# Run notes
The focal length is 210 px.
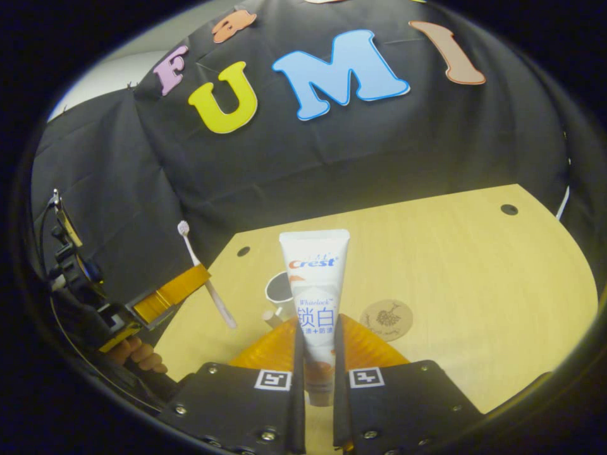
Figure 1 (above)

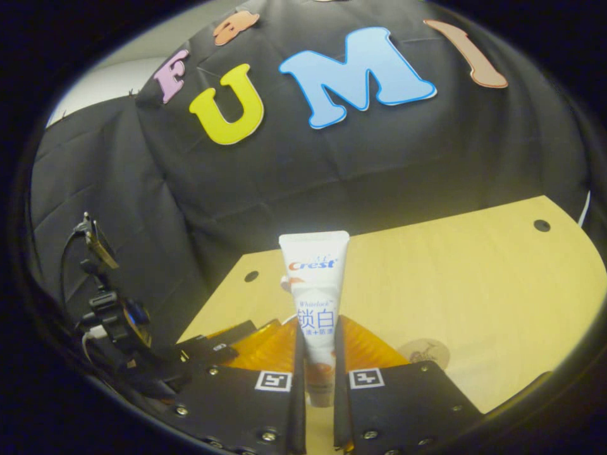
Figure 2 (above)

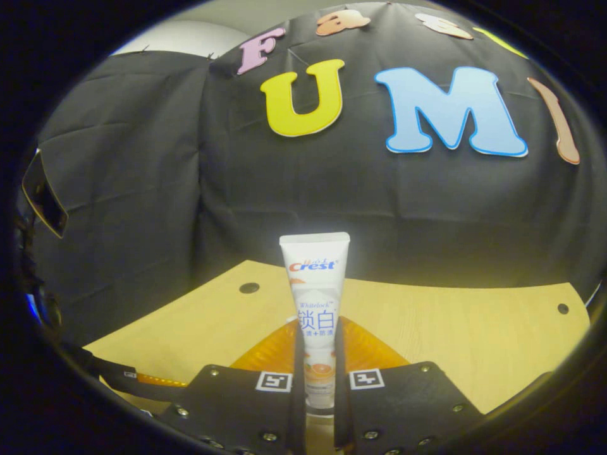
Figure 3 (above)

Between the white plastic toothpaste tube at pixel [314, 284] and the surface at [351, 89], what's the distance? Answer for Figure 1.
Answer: Looks like 0.627 m.
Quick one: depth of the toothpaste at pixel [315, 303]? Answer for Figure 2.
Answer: 0.112 m.
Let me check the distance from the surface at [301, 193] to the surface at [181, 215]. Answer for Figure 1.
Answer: I get 0.712 m.
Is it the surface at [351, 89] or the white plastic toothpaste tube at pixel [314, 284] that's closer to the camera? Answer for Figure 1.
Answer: The closer one is the white plastic toothpaste tube at pixel [314, 284].
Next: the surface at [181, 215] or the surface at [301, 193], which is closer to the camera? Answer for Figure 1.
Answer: The surface at [301, 193].
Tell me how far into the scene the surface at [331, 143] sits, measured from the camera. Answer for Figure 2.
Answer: About 0.554 m from the camera.
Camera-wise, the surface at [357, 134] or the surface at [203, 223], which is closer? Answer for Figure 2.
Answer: The surface at [357, 134] sits closer.
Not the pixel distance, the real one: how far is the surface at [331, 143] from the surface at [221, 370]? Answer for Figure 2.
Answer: The distance is about 0.618 m.
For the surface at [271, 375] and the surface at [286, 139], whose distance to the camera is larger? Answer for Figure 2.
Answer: The surface at [286, 139].
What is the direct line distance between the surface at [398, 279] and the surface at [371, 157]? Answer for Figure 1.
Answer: My estimate is 0.430 m.
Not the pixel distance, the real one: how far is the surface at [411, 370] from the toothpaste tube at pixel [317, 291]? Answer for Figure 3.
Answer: Approximately 0.071 m.
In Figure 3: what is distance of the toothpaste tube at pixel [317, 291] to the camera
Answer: Looks like 0.109 m.
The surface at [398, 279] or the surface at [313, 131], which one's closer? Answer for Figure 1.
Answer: Going with the surface at [398, 279].
